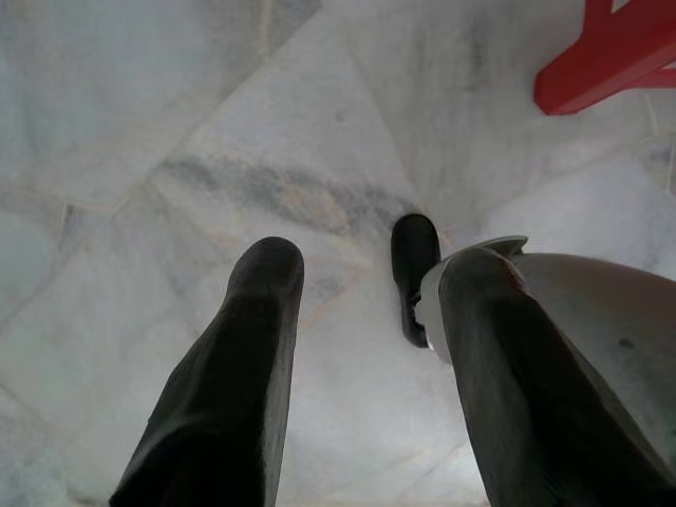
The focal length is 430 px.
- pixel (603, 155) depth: 62.3 cm
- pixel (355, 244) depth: 63.4 cm
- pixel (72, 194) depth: 63.6 cm
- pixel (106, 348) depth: 65.9 cm
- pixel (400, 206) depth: 62.9 cm
